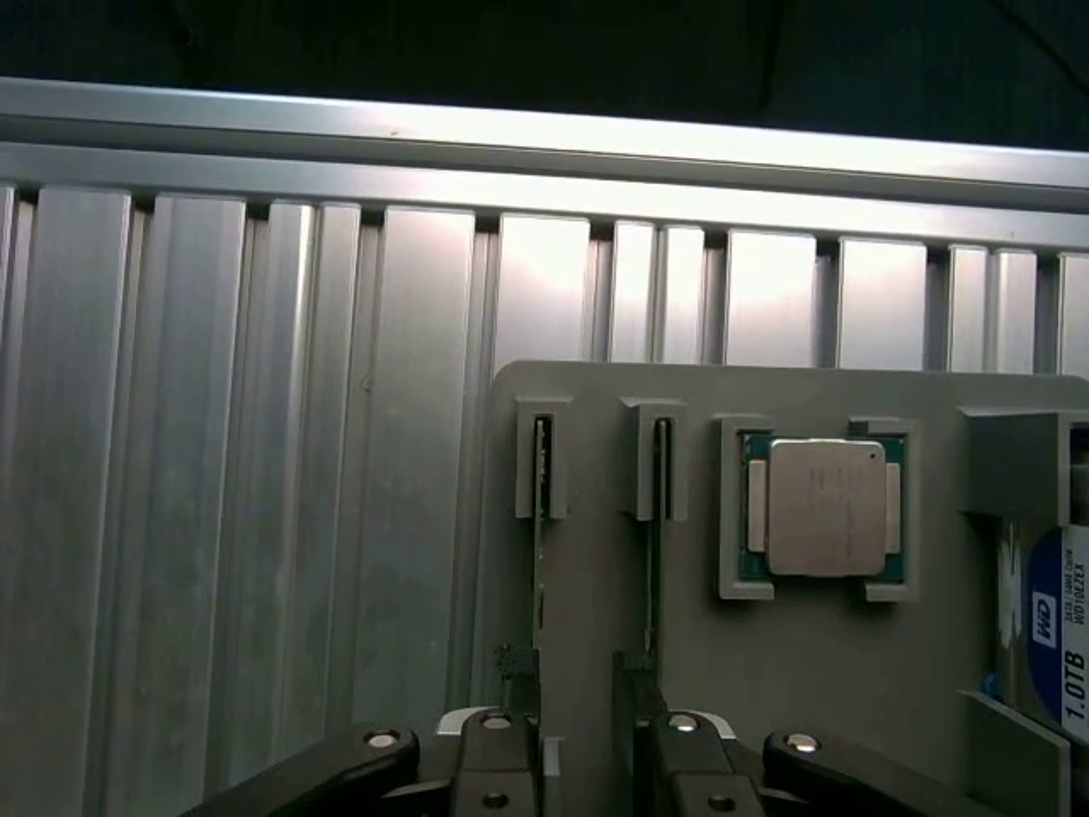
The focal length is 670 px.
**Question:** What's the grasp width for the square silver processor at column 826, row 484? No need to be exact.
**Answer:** Roughly 4 cm

